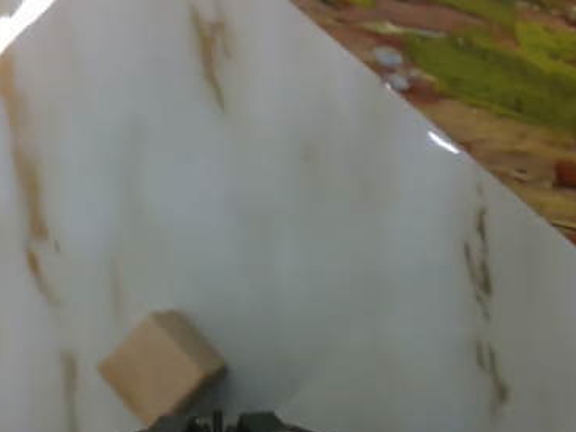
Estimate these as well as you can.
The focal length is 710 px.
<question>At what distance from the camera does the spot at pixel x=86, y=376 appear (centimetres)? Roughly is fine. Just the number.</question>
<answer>29</answer>
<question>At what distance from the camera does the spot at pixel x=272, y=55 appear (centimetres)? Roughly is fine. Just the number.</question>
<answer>29</answer>
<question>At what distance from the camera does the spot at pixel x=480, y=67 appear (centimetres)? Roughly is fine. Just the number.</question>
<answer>28</answer>
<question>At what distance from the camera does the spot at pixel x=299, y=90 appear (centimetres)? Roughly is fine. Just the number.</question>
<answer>28</answer>
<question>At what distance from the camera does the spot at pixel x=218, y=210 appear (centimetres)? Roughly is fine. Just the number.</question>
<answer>29</answer>
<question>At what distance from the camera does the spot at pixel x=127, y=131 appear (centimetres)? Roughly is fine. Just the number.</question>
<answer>29</answer>
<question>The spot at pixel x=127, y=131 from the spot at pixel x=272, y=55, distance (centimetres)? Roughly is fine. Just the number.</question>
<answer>7</answer>
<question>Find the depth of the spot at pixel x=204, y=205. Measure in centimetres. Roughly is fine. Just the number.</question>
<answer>29</answer>
